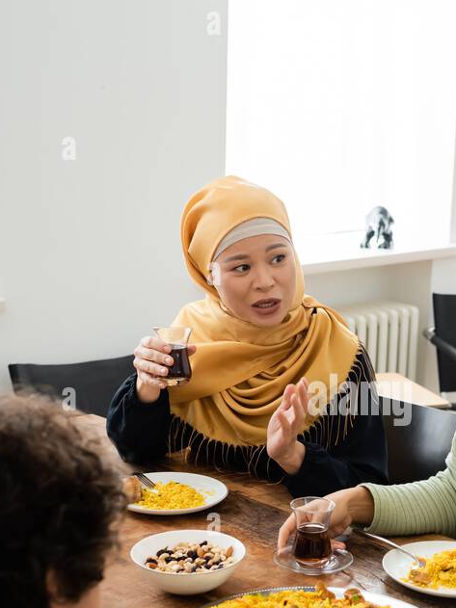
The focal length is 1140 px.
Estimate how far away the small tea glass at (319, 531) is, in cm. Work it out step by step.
Edge pixels: (274, 557), (353, 557)
Actual size ≈ 14.3 cm
Apparent size = 353 - 274 = 79 px
Distance from the camera = focal length · actual size / apparent size = 1140 · 14.3 / 79 = 206.4 cm
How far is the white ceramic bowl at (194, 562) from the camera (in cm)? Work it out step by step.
Edge pixels: (129, 554), (245, 554)
Actual size ≈ 20.4 cm
Apparent size = 245 - 129 = 116 px
Distance from the camera = focal length · actual size / apparent size = 1140 · 20.4 / 116 = 200.5 cm
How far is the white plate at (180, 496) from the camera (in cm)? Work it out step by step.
Edge pixels: (140, 493), (228, 493)
Actual size ≈ 19.0 cm
Apparent size = 228 - 140 = 88 px
Distance from the camera = focal length · actual size / apparent size = 1140 · 19.0 / 88 = 246.1 cm
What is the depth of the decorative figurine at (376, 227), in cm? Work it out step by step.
Edge pixels: (379, 205), (379, 250)
Actual size ≈ 19.6 cm
Apparent size = 250 - 205 = 45 px
Distance from the camera = focal length · actual size / apparent size = 1140 · 19.6 / 45 = 496.5 cm
